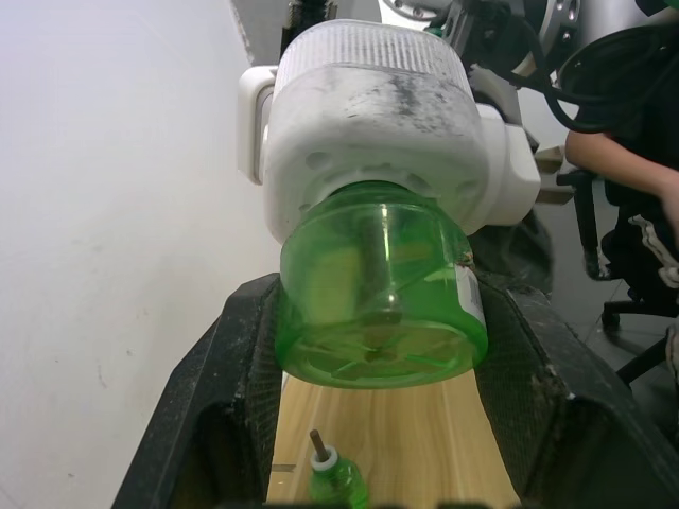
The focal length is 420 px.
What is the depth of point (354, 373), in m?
0.08
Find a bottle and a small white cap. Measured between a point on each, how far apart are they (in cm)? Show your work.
Bottle: at (380, 312), depth ≈ 6.7 cm
Small white cap: at (319, 466), depth ≈ 31.6 cm
Offset in the image plane ≈ 15.7 cm
Depth offset = 31.6 − 6.7 = 24.9 cm
Distance = √(offset in the image plane² + depth offset²) = √(15.7² + 24.9²) = 29.4 cm
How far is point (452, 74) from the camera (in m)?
0.10
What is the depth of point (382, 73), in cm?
8.7
